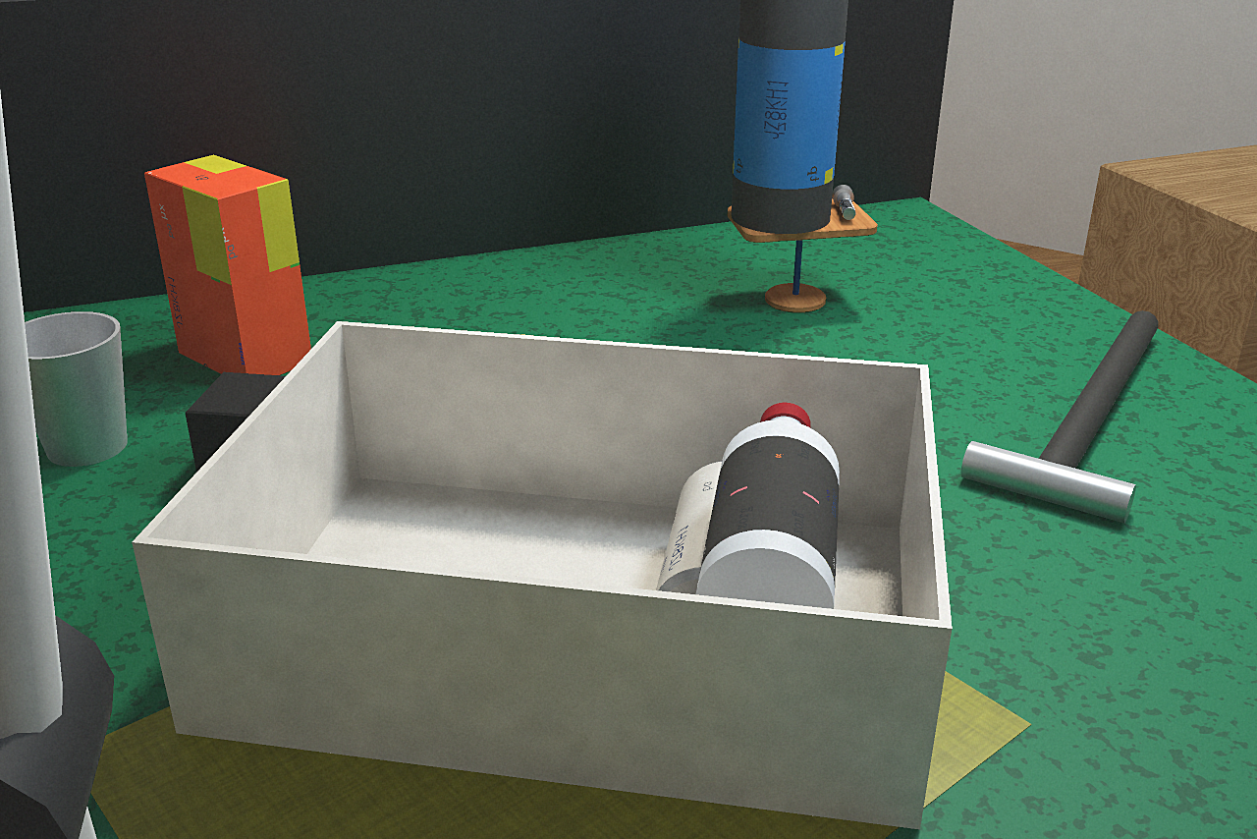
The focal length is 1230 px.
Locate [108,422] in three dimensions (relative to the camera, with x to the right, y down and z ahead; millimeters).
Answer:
(-370, 2, 877)

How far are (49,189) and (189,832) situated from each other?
0.704 metres

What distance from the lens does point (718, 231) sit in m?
1.309

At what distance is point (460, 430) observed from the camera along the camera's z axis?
32.60 inches

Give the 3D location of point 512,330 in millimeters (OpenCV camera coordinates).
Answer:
(-103, -78, 1086)

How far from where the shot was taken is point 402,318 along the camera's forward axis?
1.109 metres

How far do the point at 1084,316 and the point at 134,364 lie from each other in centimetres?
83.0

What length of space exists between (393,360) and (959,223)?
2.463ft

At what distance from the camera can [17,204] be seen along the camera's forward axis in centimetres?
107.8

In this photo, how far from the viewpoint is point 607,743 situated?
23.38 inches

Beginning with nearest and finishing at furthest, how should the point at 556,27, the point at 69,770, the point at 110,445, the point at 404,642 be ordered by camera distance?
the point at 69,770
the point at 404,642
the point at 110,445
the point at 556,27

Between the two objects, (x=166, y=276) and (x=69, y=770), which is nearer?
(x=69, y=770)

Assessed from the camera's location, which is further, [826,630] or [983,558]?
[983,558]

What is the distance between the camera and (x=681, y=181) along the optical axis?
1293mm

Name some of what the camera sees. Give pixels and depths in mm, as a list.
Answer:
- box [230, 265]: 939 mm
- bolt [845, 200]: 1094 mm

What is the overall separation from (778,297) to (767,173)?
134mm

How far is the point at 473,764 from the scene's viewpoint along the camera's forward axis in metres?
0.616

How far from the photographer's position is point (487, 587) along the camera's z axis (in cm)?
56.1
